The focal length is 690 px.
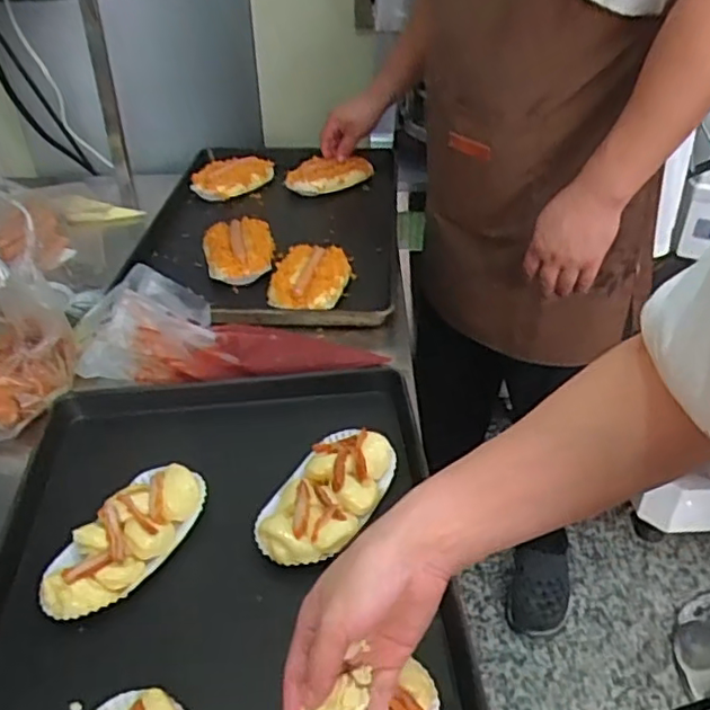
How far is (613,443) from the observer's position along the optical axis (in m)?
0.389

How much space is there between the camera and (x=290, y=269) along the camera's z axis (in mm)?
1011

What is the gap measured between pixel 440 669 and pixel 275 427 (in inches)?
14.52

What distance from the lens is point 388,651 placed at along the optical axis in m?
0.439

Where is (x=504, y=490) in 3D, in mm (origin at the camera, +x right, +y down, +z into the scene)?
(87, 79, 402)

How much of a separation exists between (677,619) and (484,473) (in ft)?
4.423

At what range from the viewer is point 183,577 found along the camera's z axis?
2.025 ft

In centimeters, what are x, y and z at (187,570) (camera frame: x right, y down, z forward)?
(-15.2, 19.6, 62.2)

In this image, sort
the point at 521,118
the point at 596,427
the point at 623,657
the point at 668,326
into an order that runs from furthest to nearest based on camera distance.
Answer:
the point at 623,657, the point at 521,118, the point at 596,427, the point at 668,326

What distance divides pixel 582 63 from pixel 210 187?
818 mm

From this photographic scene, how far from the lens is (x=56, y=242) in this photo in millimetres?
1308

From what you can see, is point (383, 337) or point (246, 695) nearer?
point (246, 695)

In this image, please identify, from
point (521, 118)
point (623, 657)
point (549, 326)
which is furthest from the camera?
point (623, 657)

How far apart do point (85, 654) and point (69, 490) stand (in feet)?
0.990

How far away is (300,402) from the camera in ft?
2.687

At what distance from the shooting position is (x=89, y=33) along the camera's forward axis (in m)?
1.551

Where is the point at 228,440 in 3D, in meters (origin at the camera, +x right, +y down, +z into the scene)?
(-0.153, 0.102, 0.827)

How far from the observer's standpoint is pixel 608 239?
0.846m

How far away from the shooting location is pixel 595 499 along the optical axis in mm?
400

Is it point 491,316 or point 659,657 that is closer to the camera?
point 491,316

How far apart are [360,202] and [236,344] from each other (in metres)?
0.592

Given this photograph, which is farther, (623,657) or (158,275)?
(623,657)

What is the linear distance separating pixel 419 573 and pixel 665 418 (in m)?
0.165
